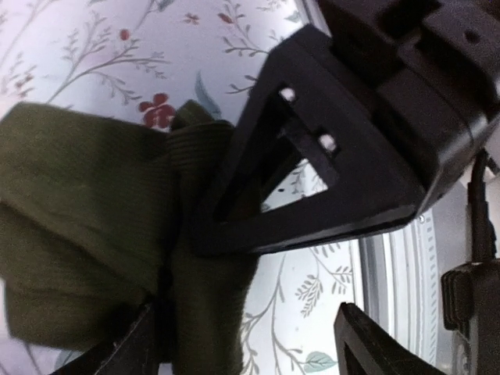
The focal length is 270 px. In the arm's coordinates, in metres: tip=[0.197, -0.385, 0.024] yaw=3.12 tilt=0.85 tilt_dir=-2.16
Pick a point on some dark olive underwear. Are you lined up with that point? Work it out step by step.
Dark olive underwear: pixel (78, 234)
Going straight down, the gripper lands at: (238, 314)
Gap right in the image ≈ -0.063 m
Gap up in the image ≈ 0.030 m
Image right, in the arm's axes = (cos(yaw), sin(yaw)) = (cos(3.12), sin(3.12)) = (-1.000, 0.022)
Image up, in the arm's axes = (-sin(yaw), cos(yaw)) = (-0.022, -1.000)
Move = gap right · image right + gap up · image up = -0.063 · (-1.000, 0.022) + 0.030 · (-0.022, -1.000) = (0.062, -0.031) m
Target = tip + move = (0.197, -0.385) + (0.062, -0.031) = (0.259, -0.416) m
Length of the move = √(0.062² + (-0.031)²) = 0.069 m
Lined up (within 0.02 m)? 0.069 ≥ 0.02, so no
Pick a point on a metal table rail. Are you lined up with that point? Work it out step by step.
Metal table rail: pixel (391, 266)
Going straight down, the gripper lands at: (238, 314)
Gap right in the image ≈ 0.156 m
Gap up in the image ≈ 0.007 m
Image right, in the arm's axes = (cos(yaw), sin(yaw)) = (cos(3.12), sin(3.12)) = (-1.000, 0.022)
Image up, in the arm's axes = (-sin(yaw), cos(yaw)) = (-0.022, -1.000)
Move = gap right · image right + gap up · image up = 0.156 · (-1.000, 0.022) + 0.007 · (-0.022, -1.000) = (-0.156, -0.004) m
Target = tip + move = (0.197, -0.385) + (-0.156, -0.004) = (0.041, -0.389) m
Length of the move = √((-0.156)² + (-0.004)²) = 0.156 m
Lined up (within 0.02 m)? 0.156 ≥ 0.02, so no
